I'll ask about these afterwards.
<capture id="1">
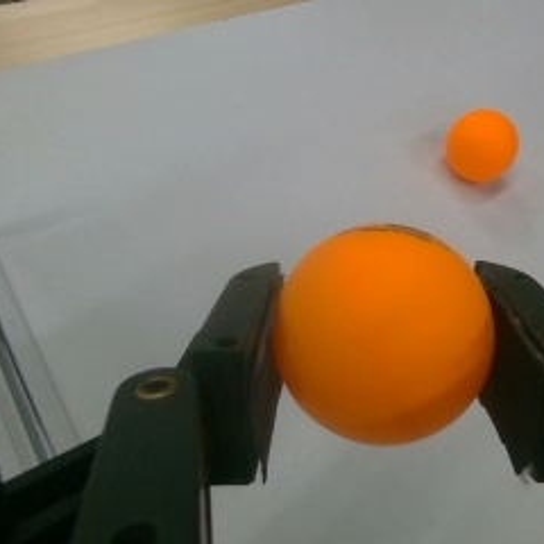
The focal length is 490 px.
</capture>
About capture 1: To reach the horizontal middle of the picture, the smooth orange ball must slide left.
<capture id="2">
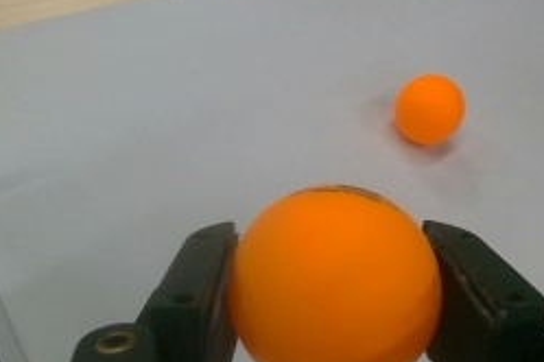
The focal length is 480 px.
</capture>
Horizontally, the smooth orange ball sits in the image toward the right.
